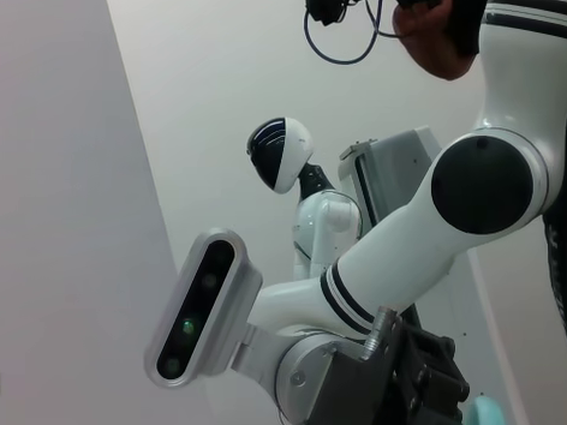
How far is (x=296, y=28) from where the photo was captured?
260.4 centimetres

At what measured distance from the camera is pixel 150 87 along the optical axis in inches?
98.68

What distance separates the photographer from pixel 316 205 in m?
1.89

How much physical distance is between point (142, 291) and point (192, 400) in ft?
0.40

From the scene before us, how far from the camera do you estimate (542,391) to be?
113.16 inches

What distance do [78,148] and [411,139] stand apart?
4.407 feet

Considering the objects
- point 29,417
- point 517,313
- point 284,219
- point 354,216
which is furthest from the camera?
point 517,313

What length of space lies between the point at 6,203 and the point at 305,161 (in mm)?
1324

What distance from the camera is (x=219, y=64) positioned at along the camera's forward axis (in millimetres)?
2541

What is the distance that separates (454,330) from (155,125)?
1204mm

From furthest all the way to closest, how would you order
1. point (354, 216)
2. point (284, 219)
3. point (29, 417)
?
point (284, 219), point (354, 216), point (29, 417)

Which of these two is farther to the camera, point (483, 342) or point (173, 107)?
point (173, 107)

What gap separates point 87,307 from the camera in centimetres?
73.0

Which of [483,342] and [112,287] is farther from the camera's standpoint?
[483,342]

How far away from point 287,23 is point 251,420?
137.1cm

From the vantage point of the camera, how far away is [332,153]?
2.58m

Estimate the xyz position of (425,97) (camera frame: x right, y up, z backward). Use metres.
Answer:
(0.528, 0.426, -2.703)

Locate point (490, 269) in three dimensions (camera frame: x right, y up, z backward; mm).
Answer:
(791, -218, -2810)

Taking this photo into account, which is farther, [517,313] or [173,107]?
[517,313]

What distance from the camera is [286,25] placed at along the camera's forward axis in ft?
8.53

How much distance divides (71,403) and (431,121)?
2.19 meters

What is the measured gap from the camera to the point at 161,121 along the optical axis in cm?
248.9

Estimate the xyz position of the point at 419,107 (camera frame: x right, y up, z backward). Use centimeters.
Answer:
(50.4, 39.0, -269.5)
